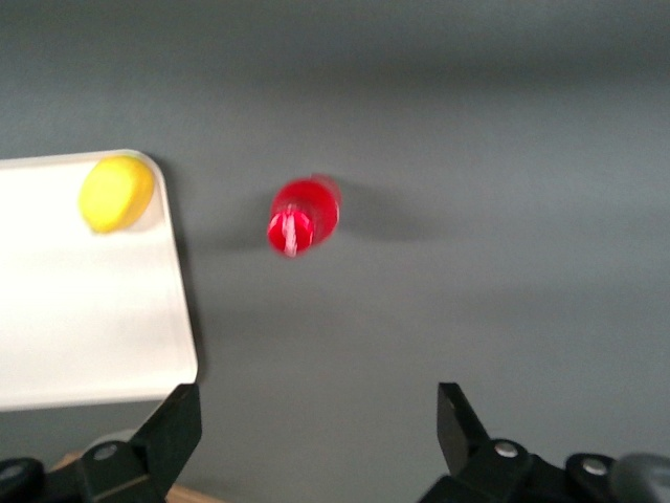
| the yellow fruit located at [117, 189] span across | 70mm. |
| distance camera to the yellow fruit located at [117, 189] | 347mm. |
